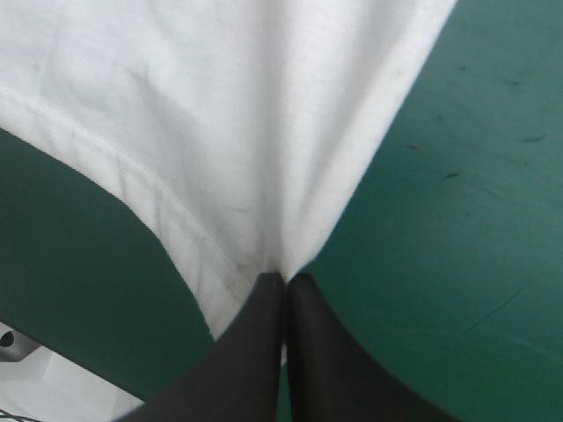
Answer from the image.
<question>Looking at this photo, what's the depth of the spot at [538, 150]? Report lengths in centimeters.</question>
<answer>16.4 cm from the camera.</answer>
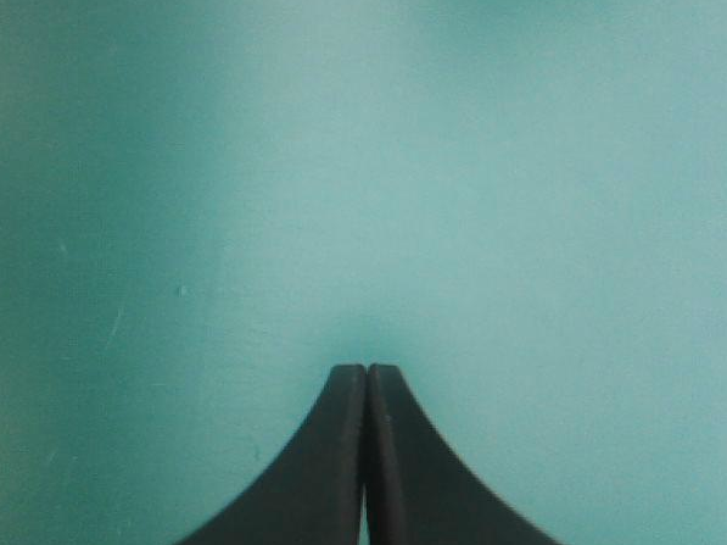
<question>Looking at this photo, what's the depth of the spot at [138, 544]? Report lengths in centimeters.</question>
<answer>33.7 cm from the camera.</answer>
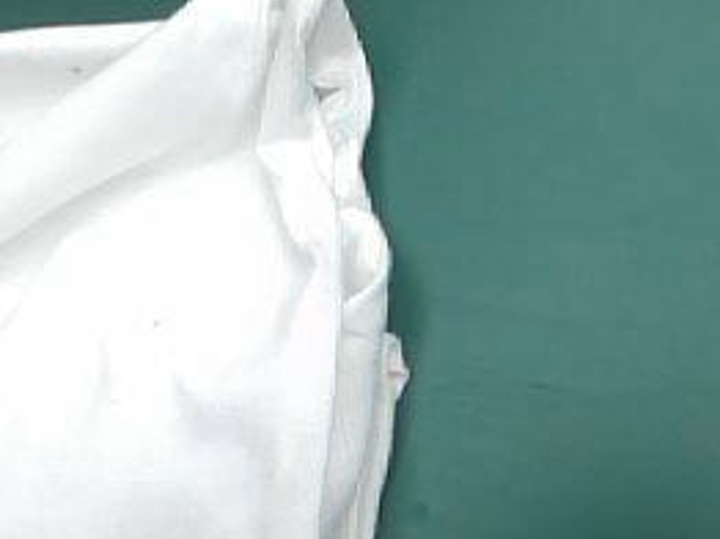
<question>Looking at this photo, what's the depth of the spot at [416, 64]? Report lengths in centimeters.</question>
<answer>32.0 cm from the camera.</answer>
